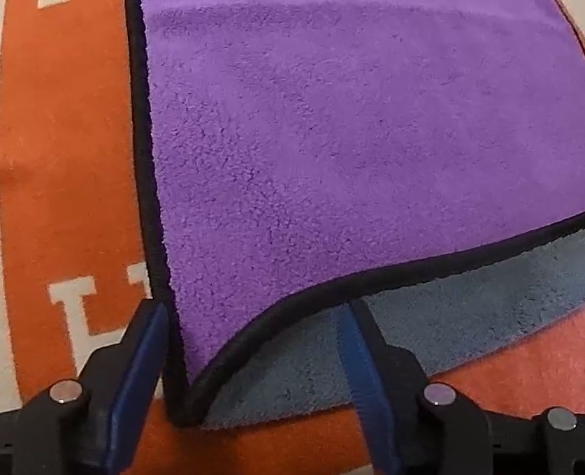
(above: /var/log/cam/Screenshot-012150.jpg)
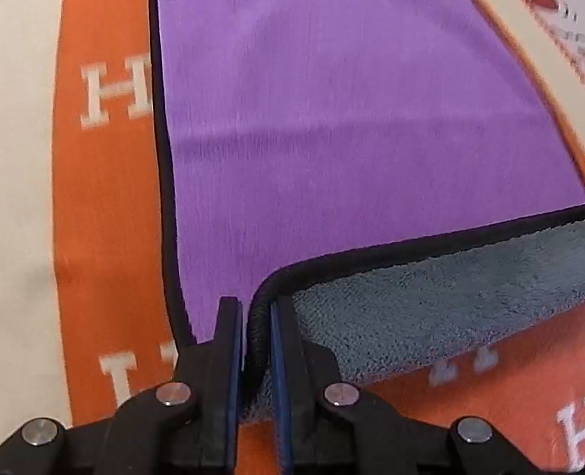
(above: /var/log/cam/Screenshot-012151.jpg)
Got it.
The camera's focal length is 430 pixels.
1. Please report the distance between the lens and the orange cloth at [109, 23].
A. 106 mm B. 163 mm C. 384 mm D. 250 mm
D. 250 mm
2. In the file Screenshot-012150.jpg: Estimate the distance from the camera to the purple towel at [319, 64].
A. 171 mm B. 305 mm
A. 171 mm
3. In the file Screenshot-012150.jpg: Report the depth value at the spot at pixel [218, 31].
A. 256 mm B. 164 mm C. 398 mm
B. 164 mm
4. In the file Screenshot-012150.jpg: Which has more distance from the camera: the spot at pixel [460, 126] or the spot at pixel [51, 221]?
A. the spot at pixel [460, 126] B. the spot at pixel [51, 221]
A. the spot at pixel [460, 126]
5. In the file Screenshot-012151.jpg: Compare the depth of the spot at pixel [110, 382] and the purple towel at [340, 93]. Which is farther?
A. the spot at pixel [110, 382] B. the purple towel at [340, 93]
B. the purple towel at [340, 93]
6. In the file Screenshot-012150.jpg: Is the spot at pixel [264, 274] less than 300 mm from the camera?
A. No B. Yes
B. Yes
